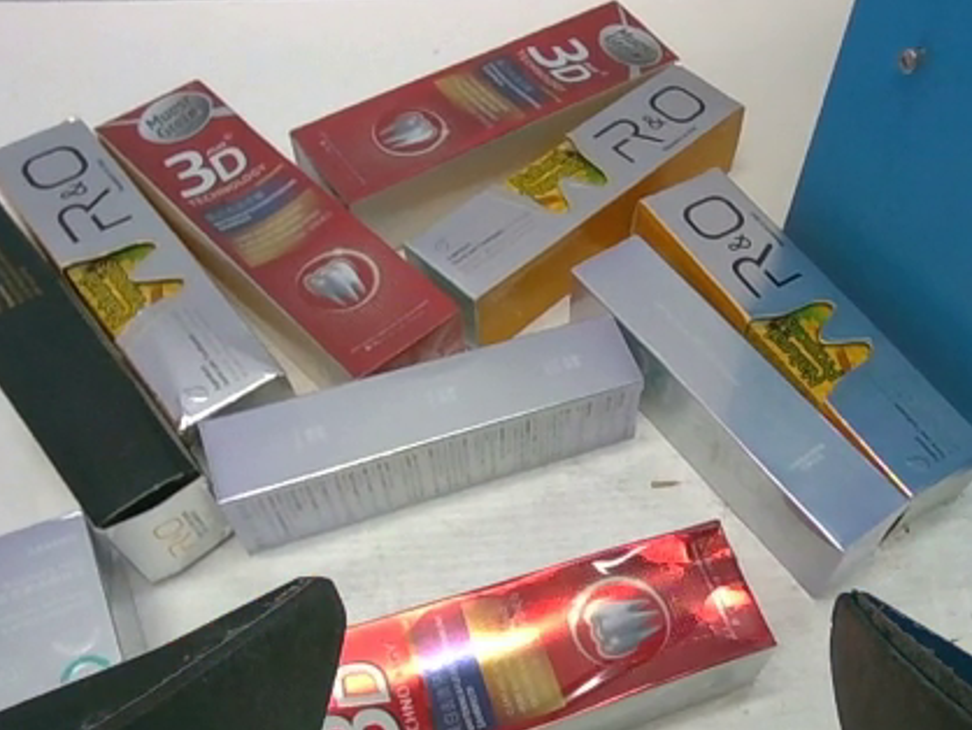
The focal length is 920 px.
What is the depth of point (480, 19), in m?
0.536
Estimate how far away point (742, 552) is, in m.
0.379
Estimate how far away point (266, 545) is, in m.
0.362
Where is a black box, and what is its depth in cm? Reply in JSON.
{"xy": [131, 475], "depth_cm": 32.3}
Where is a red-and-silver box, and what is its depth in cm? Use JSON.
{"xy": [410, 154], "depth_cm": 42.3}
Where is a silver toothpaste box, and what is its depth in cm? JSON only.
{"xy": [326, 459], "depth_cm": 33.9}
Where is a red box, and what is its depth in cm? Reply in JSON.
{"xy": [352, 312], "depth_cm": 37.7}
